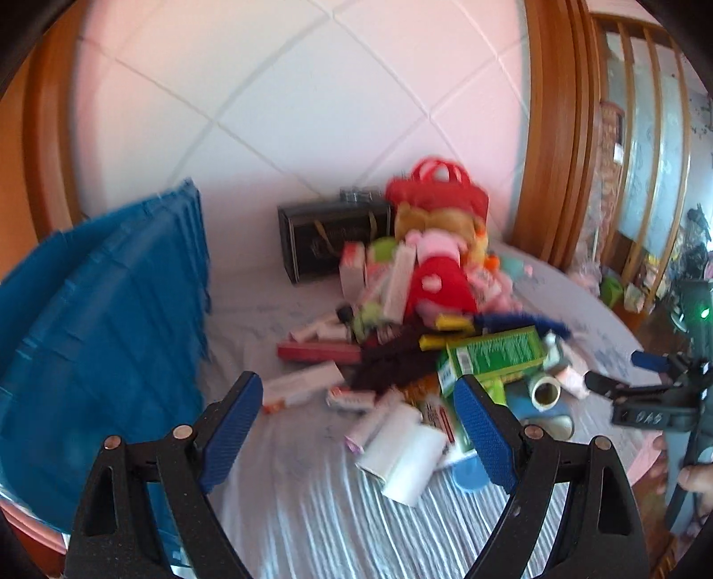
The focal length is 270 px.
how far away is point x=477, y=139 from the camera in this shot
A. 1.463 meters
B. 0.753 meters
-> B
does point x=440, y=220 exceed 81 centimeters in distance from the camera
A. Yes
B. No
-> B
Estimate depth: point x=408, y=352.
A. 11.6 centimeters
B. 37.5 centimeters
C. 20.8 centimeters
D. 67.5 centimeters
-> B
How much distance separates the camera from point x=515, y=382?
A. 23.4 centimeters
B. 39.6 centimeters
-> B
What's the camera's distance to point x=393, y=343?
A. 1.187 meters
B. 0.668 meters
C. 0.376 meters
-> C
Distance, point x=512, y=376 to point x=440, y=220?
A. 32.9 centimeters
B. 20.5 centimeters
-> A
